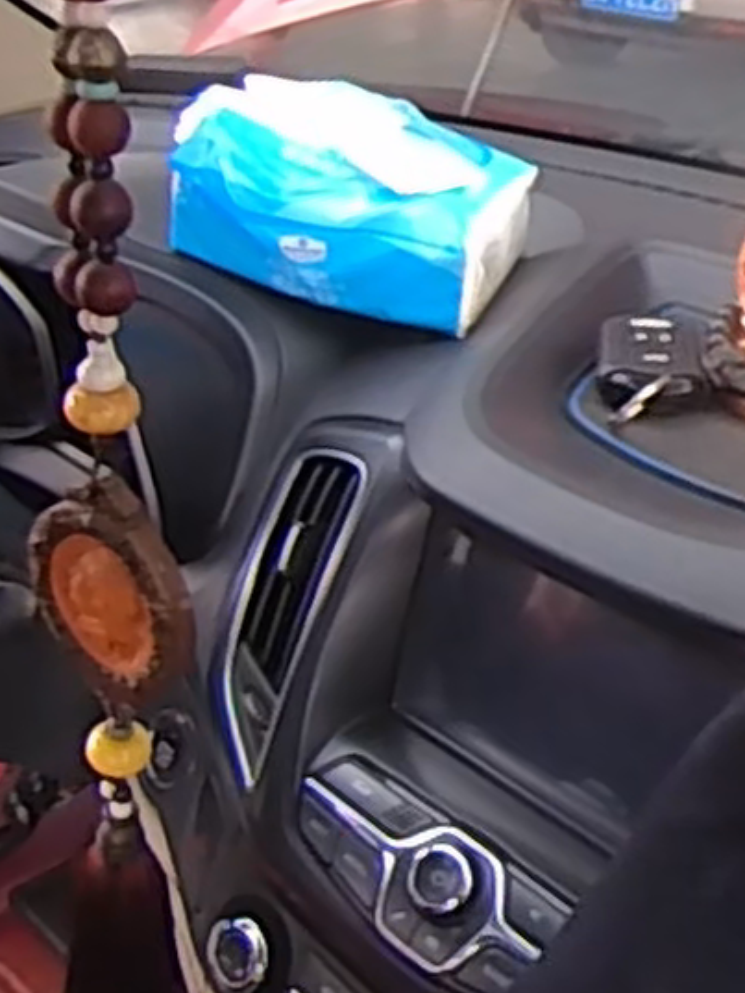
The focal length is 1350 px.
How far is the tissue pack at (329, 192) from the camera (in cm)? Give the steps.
Edge pixels: (172, 147), (521, 254)
Physical span ≈ 17.3 cm
Span in the image = √((521 - 172)² + (254 - 147)²) = 365 px
Depth = focal length · physical span / span in the image = 1350 · 17.3 / 365 = 64.0 cm
